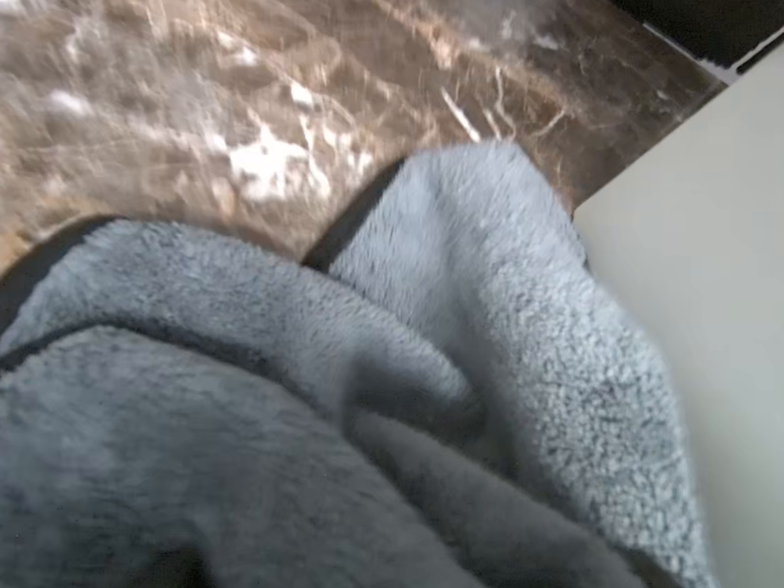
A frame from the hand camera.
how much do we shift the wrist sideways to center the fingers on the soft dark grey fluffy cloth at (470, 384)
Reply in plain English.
The lateral move that lines the hand up with the soft dark grey fluffy cloth at (470, 384) is 1.9 cm to the right.
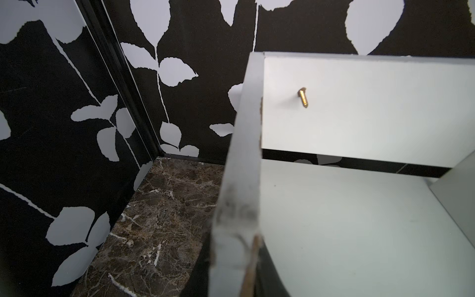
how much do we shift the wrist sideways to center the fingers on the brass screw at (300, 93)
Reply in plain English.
The lateral move that lines the hand up with the brass screw at (300, 93) is 5.0 cm to the right.
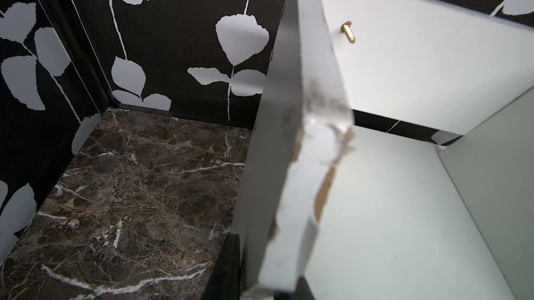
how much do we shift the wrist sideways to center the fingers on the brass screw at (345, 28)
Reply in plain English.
The lateral move that lines the hand up with the brass screw at (345, 28) is 5.7 cm to the right.
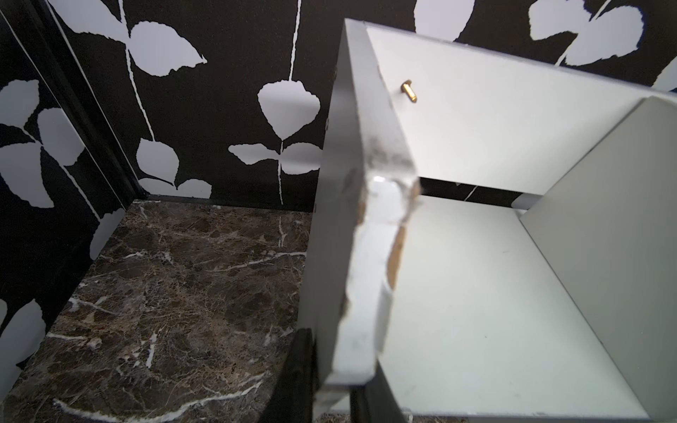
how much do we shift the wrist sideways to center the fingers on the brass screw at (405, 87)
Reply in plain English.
The lateral move that lines the hand up with the brass screw at (405, 87) is 4.3 cm to the right.
